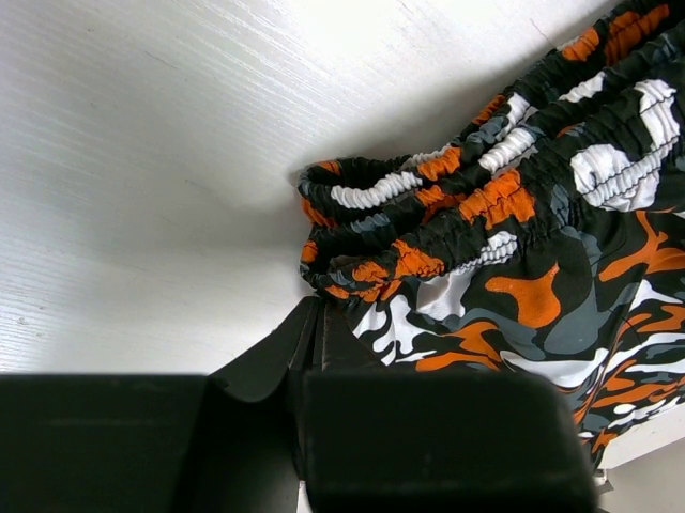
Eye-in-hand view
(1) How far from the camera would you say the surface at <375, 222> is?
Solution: 5.6in
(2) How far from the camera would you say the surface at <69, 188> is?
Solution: 5.3in
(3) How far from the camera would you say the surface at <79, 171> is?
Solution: 5.2in
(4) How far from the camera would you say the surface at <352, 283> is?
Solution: 5.6in
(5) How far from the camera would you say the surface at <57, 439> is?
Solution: 1.2in
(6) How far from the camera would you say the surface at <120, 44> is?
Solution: 4.3in
